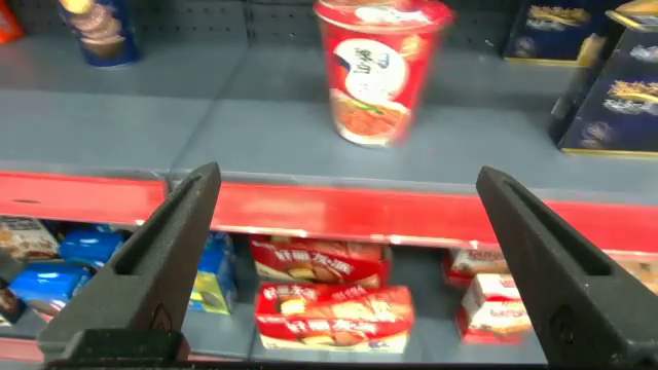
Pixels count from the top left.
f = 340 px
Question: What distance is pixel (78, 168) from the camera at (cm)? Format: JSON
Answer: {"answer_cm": 29.0}

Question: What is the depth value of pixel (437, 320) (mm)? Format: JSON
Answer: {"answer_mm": 600}

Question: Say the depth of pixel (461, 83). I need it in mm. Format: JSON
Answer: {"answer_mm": 427}

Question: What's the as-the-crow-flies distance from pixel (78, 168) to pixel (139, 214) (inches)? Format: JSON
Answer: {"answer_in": 2.6}

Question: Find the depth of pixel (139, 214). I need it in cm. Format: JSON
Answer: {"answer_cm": 28.6}

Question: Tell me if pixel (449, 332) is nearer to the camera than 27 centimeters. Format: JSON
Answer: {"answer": false}

